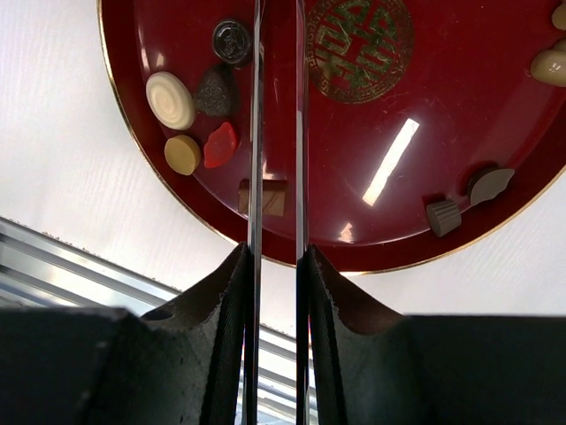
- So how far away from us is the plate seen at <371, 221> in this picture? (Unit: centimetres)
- The plate seen at <371, 221> appears at a camera distance of 25.8 centimetres.
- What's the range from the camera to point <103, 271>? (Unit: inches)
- The range from the camera to point <103, 271> is 11.3 inches.
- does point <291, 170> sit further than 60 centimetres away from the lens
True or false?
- false
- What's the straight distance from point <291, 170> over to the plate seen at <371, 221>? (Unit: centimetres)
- distance from point <291, 170> to the plate seen at <371, 221> is roughly 7.2 centimetres
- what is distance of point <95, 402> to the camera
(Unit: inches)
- Along the camera's viewing axis, point <95, 402> is 1.3 inches out.
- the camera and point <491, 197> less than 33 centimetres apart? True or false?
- true
